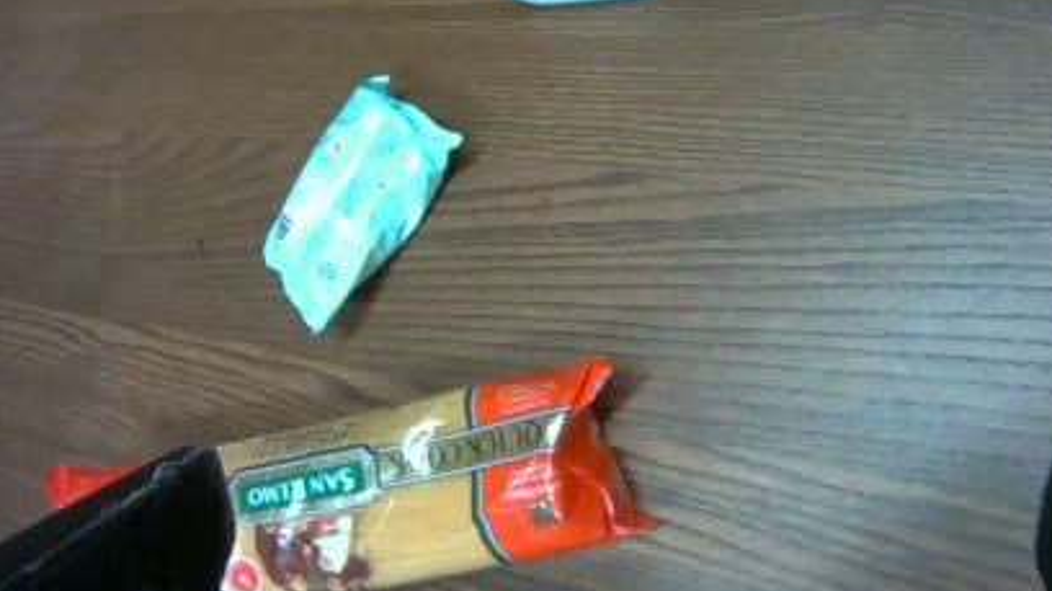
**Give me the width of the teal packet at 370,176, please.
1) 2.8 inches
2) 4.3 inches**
1)

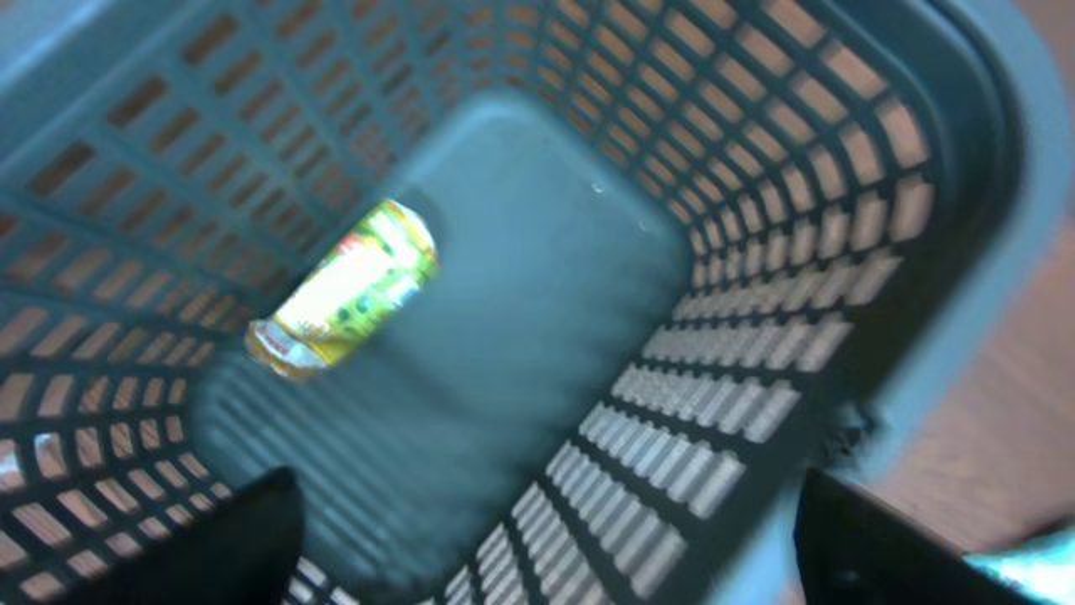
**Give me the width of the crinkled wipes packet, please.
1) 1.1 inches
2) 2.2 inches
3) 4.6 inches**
2)

